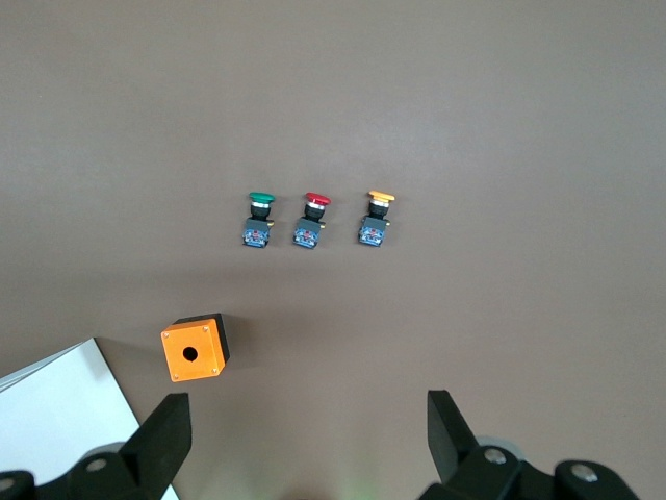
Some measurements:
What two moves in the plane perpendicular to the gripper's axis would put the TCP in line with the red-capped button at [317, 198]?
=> Left 0.010 metres and up 0.087 metres
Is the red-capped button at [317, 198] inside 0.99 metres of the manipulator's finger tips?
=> Yes
